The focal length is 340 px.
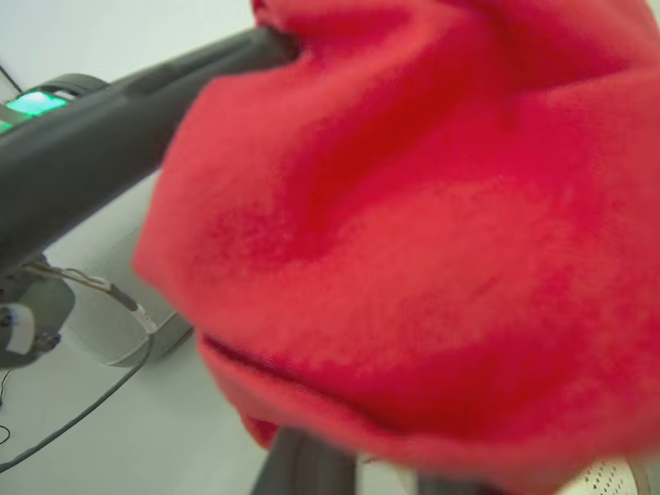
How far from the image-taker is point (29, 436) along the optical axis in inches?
20.93

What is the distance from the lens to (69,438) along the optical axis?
1.703 feet

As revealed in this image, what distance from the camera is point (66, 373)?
59.2 centimetres

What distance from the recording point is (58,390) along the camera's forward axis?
0.574 metres

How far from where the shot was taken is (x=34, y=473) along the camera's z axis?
0.489 metres

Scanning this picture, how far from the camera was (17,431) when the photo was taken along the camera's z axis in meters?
0.540

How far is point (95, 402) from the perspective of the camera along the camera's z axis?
0.546m
